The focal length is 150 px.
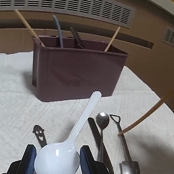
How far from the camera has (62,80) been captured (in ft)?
0.873

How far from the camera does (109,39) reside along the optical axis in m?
0.510

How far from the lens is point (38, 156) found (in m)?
0.118

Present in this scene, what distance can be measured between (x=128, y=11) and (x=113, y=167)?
0.480 metres

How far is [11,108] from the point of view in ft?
0.775

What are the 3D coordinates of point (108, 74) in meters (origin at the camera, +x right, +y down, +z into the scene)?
(0.046, -0.026, 0.311)

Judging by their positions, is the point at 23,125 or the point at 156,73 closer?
the point at 23,125

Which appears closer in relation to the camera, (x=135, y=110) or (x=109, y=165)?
(x=109, y=165)

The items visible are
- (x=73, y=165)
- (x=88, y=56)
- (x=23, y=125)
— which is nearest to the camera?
(x=73, y=165)

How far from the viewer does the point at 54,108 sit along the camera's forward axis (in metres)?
0.265

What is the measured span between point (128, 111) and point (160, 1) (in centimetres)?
45.0

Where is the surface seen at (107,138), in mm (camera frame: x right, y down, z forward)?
(36, 84, 239)

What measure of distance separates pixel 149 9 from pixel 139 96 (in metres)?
0.356

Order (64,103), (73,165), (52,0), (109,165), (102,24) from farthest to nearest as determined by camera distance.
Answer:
(102,24)
(52,0)
(64,103)
(109,165)
(73,165)

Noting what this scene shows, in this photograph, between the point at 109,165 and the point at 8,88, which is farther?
the point at 8,88

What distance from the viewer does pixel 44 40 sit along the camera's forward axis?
0.932ft

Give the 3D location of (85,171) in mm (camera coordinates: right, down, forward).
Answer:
(1, 58, 93)

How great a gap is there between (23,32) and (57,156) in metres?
0.381

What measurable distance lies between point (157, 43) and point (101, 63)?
0.451m

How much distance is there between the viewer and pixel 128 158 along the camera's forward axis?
21.2 cm

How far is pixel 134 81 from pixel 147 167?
30.6 cm

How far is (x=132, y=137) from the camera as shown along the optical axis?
0.256m

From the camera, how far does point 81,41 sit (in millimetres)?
319
